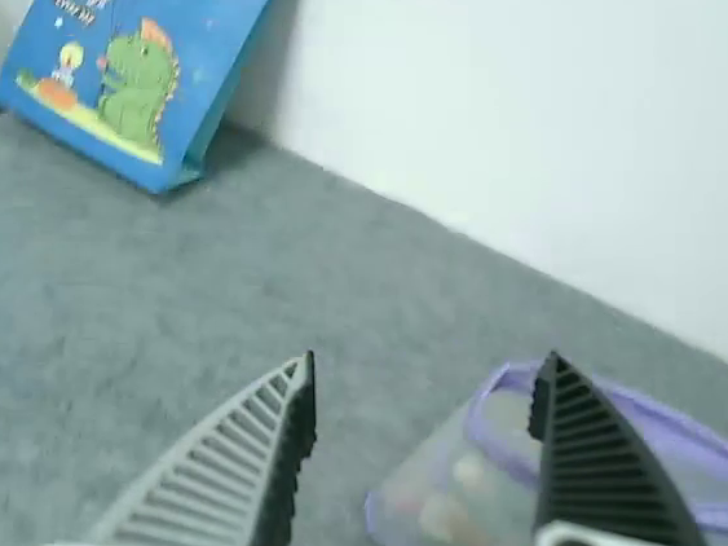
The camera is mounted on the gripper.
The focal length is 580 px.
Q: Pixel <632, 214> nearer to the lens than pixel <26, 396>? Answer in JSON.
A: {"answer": false}
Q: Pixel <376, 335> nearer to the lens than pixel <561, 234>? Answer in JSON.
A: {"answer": true}
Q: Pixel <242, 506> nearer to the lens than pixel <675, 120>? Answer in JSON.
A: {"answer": true}
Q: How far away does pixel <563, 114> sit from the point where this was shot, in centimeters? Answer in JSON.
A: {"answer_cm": 50.3}
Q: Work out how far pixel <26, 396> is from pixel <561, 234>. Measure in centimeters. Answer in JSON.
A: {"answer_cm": 46.3}
